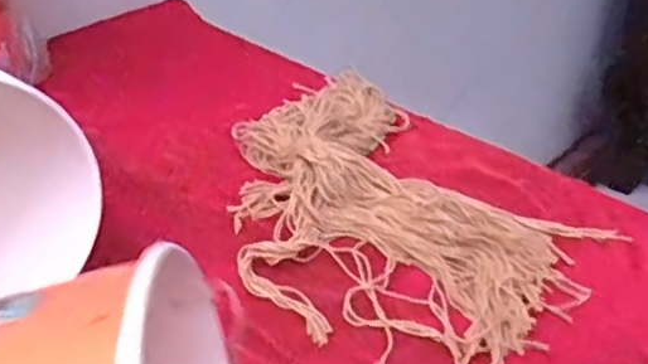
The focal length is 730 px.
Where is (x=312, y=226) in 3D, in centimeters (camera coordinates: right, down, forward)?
(-0.8, 3.2, 52.2)

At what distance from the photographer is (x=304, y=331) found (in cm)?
45.1

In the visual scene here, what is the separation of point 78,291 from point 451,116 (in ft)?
2.400

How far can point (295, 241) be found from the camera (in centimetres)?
49.9

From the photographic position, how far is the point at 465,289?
480 millimetres

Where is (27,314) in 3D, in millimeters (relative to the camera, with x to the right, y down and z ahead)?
(-103, 46, 255)

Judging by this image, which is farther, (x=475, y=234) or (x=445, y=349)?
(x=475, y=234)

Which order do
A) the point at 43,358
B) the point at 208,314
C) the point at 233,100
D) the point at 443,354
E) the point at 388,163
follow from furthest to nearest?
the point at 233,100 > the point at 388,163 > the point at 443,354 > the point at 208,314 > the point at 43,358

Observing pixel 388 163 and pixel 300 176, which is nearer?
pixel 300 176

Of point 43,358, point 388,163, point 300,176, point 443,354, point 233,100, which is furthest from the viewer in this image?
point 233,100

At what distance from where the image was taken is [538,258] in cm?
49.9

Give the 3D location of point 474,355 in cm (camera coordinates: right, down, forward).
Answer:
(9.0, 10.4, 42.7)

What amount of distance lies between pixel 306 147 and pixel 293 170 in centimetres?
2.2

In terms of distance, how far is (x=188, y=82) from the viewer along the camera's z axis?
75.2 cm

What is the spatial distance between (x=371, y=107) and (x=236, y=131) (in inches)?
5.09

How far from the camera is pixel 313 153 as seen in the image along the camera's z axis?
54.8cm

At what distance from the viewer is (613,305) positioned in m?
0.473

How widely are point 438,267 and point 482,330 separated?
67 millimetres

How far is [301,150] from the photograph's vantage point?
1.830 ft

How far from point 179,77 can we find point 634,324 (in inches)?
19.71

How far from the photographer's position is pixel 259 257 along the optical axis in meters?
0.494

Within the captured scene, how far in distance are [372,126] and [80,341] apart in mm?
441
